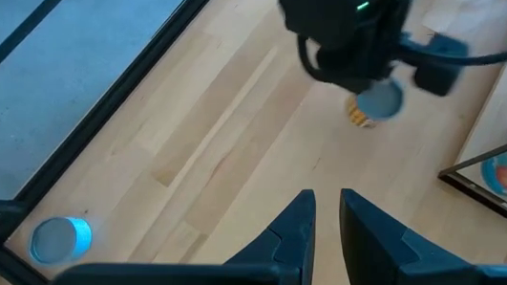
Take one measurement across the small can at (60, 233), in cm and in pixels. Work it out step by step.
Actual span ≈ 6.0 cm
Opposite edges: (60, 217), (60, 263)
Span in the image = 263 − 217 = 46 px
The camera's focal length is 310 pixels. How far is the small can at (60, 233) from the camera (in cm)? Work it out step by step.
Depth = focal length × actual span / span in the image = 310 × 6.0 / 46 = 40.4 cm
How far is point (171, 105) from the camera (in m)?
0.50
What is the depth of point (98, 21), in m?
1.52
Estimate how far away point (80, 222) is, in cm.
43.3
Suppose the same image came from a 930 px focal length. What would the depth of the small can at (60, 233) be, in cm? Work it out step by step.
Depth = focal length × actual span / span in the image = 930 × 6.0 / 46 = 121.3 cm
